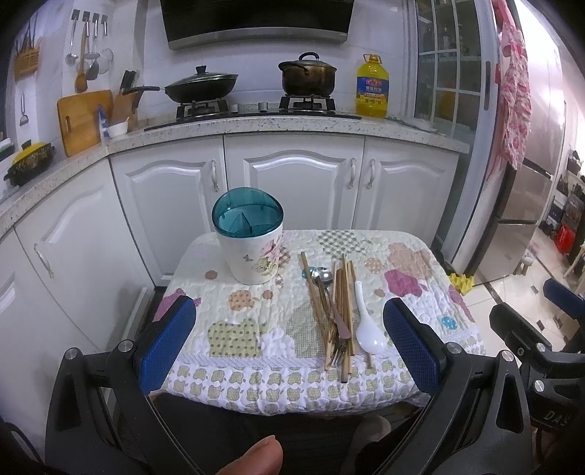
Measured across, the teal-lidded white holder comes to 105 millimetres.
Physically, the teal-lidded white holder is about 182 millimetres in length.
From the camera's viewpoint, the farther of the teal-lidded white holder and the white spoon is the teal-lidded white holder.
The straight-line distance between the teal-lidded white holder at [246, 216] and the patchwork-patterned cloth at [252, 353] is 251 millimetres.
